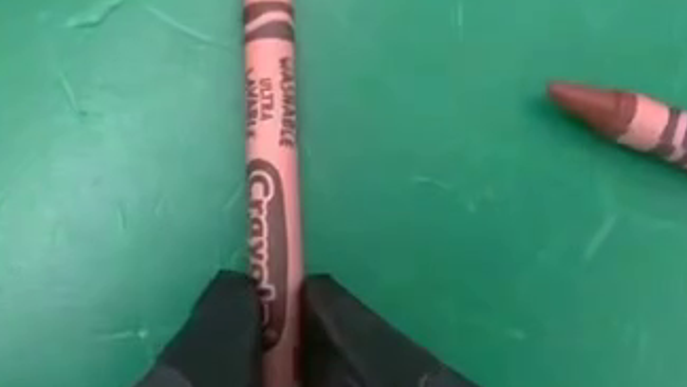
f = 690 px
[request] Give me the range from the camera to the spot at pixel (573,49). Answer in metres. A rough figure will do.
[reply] 0.11
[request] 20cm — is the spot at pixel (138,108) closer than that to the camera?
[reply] yes
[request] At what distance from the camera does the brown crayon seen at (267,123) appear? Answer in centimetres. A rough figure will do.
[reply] 10
